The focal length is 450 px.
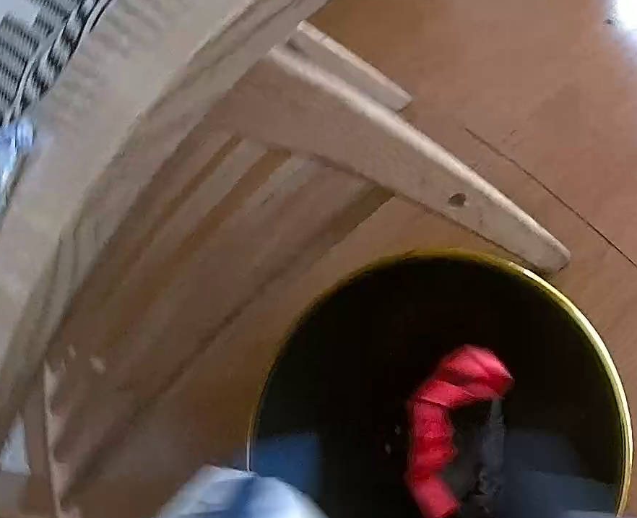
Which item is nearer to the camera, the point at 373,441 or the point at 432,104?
the point at 373,441

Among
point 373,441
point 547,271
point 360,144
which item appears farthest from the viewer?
point 547,271

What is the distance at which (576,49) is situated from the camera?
56.9 cm

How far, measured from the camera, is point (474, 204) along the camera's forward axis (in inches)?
13.90

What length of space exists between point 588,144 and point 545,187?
9.3 cm

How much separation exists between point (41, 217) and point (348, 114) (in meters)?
0.172

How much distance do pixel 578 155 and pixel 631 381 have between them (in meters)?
0.305

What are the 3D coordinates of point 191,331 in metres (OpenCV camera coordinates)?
(-0.222, 0.119, 0.741)

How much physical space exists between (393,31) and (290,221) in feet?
1.549

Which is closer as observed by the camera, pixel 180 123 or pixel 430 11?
pixel 180 123

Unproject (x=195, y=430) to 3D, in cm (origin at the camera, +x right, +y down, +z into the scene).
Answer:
(-21.0, 26.9, 67.0)

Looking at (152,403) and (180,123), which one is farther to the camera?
(152,403)

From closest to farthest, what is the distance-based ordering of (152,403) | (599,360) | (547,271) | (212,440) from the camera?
(599,360), (547,271), (212,440), (152,403)

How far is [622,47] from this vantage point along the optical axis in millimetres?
527

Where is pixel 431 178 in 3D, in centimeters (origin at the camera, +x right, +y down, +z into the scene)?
(8.1, -6.1, 31.6)

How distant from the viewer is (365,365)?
1.167 feet

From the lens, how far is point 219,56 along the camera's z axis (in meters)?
0.126

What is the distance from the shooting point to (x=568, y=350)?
0.706 feet

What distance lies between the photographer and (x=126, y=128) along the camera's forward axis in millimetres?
136

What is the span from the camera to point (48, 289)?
153 millimetres

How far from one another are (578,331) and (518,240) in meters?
0.219

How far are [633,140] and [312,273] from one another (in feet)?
1.615

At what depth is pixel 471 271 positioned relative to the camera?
258 millimetres
